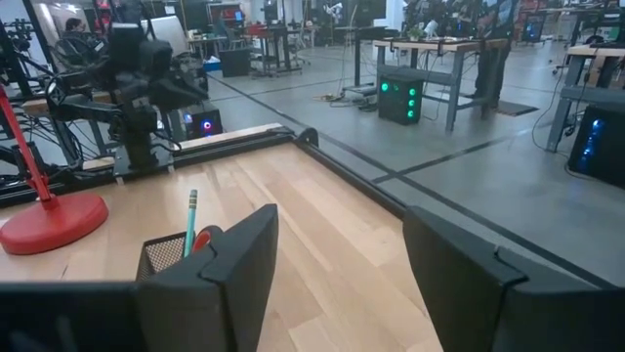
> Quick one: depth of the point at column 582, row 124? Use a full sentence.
Along the camera's viewing axis, the point at column 582, row 124 is 2.46 m out.
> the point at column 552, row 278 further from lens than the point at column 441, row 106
No.
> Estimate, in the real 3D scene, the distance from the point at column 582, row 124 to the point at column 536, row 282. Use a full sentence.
distance from the point at column 582, row 124 to the point at column 536, row 282 is roughly 3.20 m
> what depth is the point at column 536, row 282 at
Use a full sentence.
From where the picture was taken, the point at column 536, row 282 is about 0.06 m away.
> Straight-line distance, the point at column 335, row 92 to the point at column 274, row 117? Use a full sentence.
The estimated distance from the point at column 274, row 117 to the point at column 335, row 92 is 1.28 m.
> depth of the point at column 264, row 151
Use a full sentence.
Seen from the camera, the point at column 264, row 151 lies at a depth of 0.84 m.
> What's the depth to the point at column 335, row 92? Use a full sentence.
From the viewpoint of this photo, the point at column 335, row 92 is 4.78 m away.
